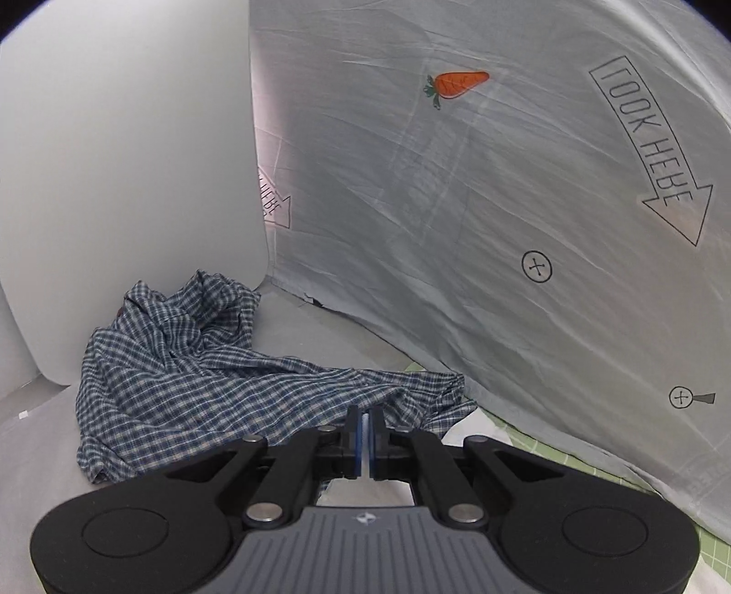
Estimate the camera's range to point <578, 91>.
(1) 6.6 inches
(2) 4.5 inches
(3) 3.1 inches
(1)
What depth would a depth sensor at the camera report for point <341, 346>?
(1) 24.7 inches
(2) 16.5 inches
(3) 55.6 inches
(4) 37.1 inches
(2)
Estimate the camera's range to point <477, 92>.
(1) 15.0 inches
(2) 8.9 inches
(2)
